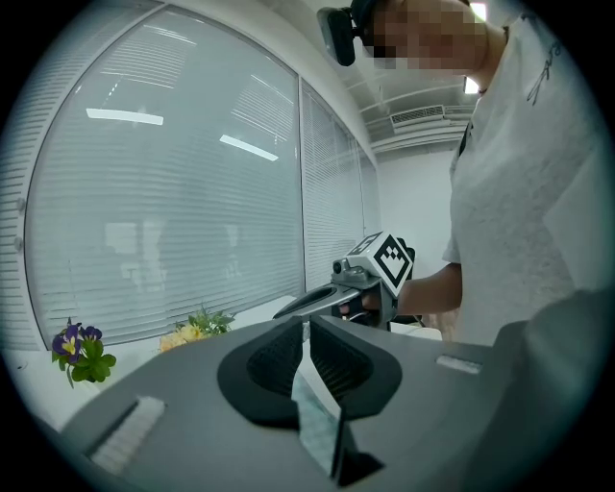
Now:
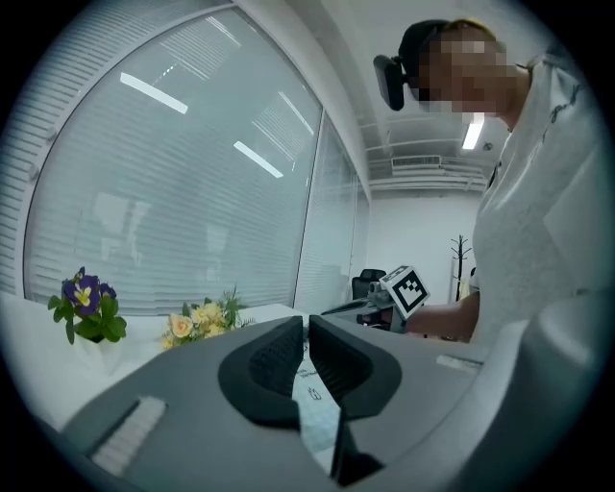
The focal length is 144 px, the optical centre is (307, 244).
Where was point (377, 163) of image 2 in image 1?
[375, 124]
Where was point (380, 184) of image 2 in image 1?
[383, 145]
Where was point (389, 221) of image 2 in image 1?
[400, 184]
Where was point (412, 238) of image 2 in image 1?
[428, 199]
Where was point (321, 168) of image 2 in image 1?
[311, 139]
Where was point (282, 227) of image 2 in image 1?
[277, 213]
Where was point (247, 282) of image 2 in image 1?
[249, 281]
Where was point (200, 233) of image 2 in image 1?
[184, 244]
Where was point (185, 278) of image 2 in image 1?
[182, 292]
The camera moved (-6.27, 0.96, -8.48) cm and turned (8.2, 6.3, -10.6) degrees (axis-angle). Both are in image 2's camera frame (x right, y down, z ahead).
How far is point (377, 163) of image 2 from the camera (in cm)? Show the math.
In image 1: (375, 124)
Lens distortion: too large to triangulate
Estimated depth: about 252.6 cm
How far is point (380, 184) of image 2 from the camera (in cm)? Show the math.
In image 1: (383, 145)
Lens distortion: too large to triangulate
Estimated depth: about 253.3 cm
